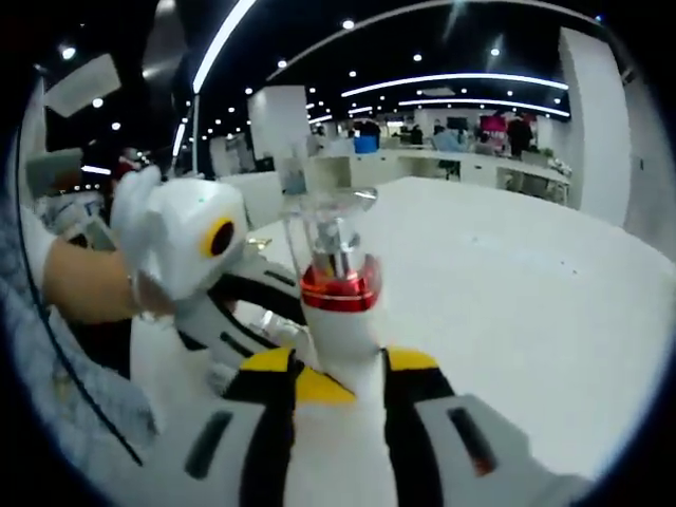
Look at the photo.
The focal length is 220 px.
Please report the distance between the lens and the point at x=298, y=437. [cm] No need to be exact. Spell it out.
Answer: thirteen centimetres
Please report the distance between the lens and the bottle near x=336, y=301. [cm] No need to be exact. Spell it out.
Answer: ten centimetres
Please report the distance between the lens and the white table near x=507, y=306. [cm] No need to be exact. Spell it out.
Answer: twenty-two centimetres
Please report the distance between the lens and the point at x=280, y=92. [cm] No need to be exact. Spell it out.
Answer: three hundred seventy-five centimetres
Please report the distance between the lens and the point at x=510, y=179. [cm] No need to be exact. Spell it out.
Answer: two hundred six centimetres
